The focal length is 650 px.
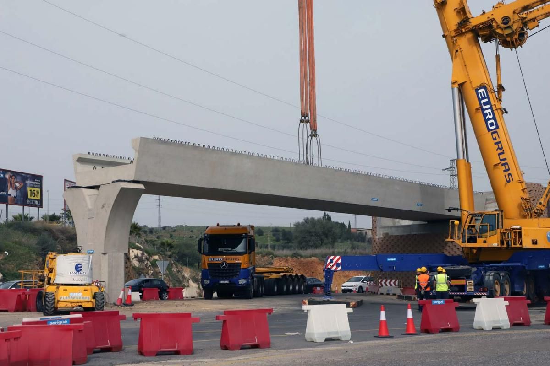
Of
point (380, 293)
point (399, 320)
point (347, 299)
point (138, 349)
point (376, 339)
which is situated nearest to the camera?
point (138, 349)

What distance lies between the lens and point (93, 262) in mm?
29078

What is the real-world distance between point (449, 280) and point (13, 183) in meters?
44.5

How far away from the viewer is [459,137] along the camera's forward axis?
29781 millimetres

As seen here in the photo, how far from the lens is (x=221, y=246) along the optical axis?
33.1 m

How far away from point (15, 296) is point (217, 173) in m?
10.1

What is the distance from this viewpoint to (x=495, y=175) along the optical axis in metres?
28.4

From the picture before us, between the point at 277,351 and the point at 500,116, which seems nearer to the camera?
the point at 277,351

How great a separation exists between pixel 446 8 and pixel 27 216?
54.0m

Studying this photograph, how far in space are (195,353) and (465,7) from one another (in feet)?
74.8

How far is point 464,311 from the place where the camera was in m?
25.2

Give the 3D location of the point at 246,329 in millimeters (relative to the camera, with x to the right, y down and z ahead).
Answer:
(-583, 3040, 13461)

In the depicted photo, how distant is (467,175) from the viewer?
97.0 feet

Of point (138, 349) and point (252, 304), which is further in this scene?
point (252, 304)

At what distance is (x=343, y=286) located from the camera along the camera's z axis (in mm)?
49125

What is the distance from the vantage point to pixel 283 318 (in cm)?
2206

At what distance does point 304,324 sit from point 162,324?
7689 millimetres

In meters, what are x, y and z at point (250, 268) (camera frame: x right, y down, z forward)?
(-1.25, 4.45, 33.84)

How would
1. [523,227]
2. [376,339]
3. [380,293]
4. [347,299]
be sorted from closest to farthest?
[376,339] → [523,227] → [347,299] → [380,293]

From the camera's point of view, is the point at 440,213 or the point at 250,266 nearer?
the point at 250,266

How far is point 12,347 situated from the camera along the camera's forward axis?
10117 millimetres

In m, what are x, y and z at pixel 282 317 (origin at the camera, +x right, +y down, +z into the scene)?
(0.25, 4.70, 22.72)

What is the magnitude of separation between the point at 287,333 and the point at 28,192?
157ft
